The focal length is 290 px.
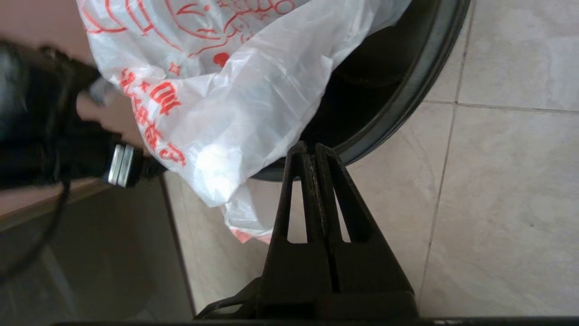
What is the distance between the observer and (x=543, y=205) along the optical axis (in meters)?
0.347

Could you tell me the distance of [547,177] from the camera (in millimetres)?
335

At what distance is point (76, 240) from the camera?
64.6cm

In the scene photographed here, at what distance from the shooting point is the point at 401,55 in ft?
1.231

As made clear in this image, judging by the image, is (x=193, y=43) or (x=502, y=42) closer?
(x=193, y=43)

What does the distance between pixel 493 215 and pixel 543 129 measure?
0.123 meters

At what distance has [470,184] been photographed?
38.4 cm

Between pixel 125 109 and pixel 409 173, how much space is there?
0.597m

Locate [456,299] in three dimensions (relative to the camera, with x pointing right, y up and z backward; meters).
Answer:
(0.260, -0.214, -0.455)

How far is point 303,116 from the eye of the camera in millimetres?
216

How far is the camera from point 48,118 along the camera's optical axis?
0.249 metres

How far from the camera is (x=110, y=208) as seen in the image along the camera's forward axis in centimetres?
69.4

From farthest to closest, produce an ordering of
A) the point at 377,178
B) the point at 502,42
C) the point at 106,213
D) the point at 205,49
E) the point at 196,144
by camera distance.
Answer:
1. the point at 106,213
2. the point at 377,178
3. the point at 502,42
4. the point at 205,49
5. the point at 196,144

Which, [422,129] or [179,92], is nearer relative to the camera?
[179,92]

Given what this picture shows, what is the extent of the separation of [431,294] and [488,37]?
388mm

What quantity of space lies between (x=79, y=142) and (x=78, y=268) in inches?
22.19

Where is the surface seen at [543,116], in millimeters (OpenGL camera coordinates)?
(277, 52, -317)

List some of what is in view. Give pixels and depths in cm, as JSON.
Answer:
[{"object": "bin", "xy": [407, 91], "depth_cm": 15.0}]
